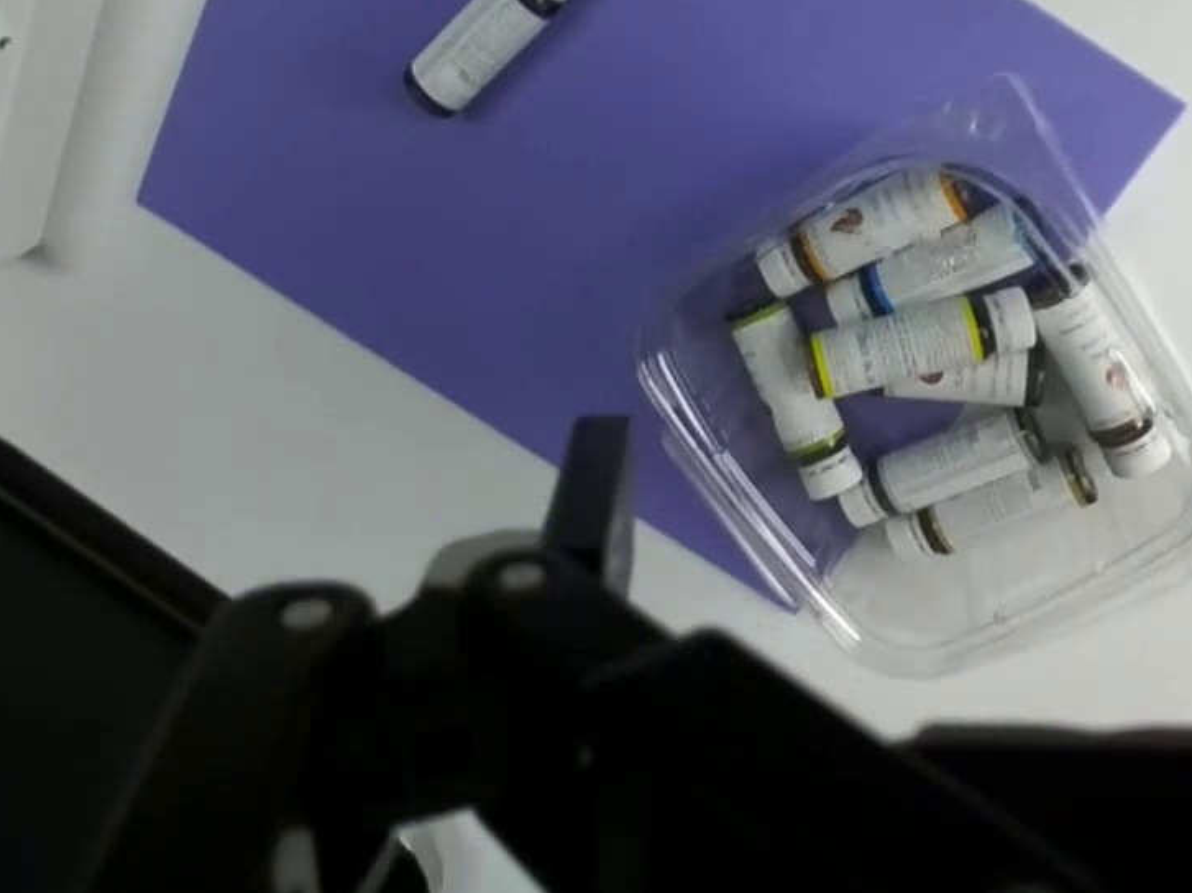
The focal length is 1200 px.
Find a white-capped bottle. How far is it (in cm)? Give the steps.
Location: (938, 335)
Edges: (810, 367), (1032, 312)
Size in the image = √((1032 − 810)² + (367 − 312)²) = 229 px
Real size ≈ 7.9 cm
Depth = focal length × real size / size in the image = 1200 × 7.9 / 229 = 41.4 cm
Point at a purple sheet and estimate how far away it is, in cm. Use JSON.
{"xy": [486, 237], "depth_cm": 48.0}
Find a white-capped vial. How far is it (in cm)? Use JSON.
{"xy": [493, 27], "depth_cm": 42.0}
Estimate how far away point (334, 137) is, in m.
0.478
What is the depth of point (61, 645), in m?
0.547
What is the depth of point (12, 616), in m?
0.543
